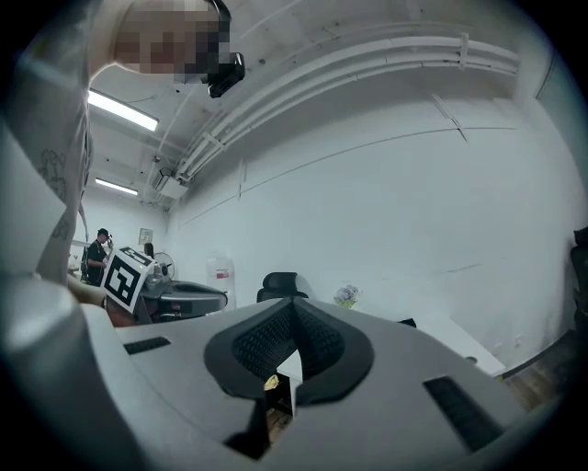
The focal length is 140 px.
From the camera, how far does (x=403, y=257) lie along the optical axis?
2.499 ft

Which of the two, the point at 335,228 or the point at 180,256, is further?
the point at 180,256

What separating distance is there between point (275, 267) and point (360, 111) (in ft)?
5.755

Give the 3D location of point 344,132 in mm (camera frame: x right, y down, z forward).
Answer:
(459, -964, 1106)

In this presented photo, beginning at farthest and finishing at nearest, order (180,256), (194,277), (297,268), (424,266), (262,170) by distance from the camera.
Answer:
(180,256) > (194,277) > (262,170) > (297,268) > (424,266)

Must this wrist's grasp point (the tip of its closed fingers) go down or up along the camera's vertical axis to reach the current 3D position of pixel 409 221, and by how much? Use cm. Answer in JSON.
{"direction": "up", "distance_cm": 13.7}

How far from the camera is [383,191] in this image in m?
0.881

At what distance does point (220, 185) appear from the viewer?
207.6cm

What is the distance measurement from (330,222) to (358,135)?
32.97 inches

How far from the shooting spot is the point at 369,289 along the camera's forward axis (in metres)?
0.842

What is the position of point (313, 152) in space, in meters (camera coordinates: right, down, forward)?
(0.178, -0.800, 1.244)

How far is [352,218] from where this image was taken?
978 millimetres

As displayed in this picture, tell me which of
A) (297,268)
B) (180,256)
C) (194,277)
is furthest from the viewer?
(180,256)

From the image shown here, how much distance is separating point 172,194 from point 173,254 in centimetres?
172.6

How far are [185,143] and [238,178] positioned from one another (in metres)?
1.468

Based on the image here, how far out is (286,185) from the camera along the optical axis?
4.427 ft

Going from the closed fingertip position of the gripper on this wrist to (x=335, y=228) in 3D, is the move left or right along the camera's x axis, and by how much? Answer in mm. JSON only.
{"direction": "right", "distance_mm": 313}

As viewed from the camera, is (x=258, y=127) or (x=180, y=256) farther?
(x=180, y=256)

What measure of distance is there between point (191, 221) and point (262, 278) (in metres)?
2.401

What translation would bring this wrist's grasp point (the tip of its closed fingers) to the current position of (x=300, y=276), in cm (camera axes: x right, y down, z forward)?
(5.1, 29.9, 101.6)

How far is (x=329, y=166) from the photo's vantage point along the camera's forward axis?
3.724 ft

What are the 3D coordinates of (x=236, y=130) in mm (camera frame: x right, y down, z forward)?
(-691, -1217, 1339)

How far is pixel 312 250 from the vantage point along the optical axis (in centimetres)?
110.3

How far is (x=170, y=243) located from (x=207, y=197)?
9.120 ft

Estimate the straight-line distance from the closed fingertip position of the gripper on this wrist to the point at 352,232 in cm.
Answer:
95.6

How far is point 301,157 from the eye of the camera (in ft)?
4.284

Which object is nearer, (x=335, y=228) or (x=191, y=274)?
(x=335, y=228)
